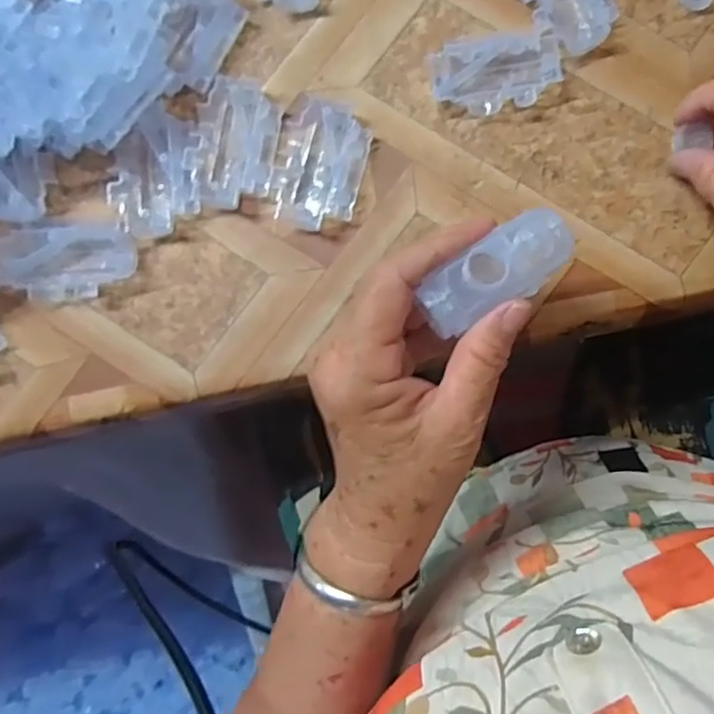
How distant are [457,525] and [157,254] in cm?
24.0

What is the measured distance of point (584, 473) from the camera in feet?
1.245

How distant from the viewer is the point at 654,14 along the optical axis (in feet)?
1.015

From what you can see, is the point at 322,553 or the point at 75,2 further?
the point at 75,2

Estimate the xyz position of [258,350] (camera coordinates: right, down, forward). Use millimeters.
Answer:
(-49, -5, 354)

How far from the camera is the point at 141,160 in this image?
0.368 metres

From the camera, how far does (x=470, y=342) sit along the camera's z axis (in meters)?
0.249

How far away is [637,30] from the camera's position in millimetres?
311

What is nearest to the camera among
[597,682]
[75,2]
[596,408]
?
[597,682]

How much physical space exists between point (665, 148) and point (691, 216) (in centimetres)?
4.0

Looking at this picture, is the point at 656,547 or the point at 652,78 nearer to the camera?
the point at 656,547

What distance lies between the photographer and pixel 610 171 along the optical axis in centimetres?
31.2

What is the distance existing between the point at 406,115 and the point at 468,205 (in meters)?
0.062

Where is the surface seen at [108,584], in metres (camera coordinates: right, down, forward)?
(-0.355, 0.340, 1.039)

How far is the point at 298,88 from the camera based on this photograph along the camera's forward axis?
1.157 ft

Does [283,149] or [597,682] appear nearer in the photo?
[597,682]

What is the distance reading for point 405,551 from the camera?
0.265 meters

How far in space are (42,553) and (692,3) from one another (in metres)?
1.138

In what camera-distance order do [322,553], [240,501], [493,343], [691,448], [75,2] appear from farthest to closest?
1. [240,501]
2. [691,448]
3. [75,2]
4. [322,553]
5. [493,343]

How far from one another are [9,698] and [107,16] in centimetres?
103.7

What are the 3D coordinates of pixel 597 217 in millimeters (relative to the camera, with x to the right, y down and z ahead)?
(132, -76, 313)

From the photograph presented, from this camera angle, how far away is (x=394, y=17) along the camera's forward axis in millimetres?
343

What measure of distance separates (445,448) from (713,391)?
278mm
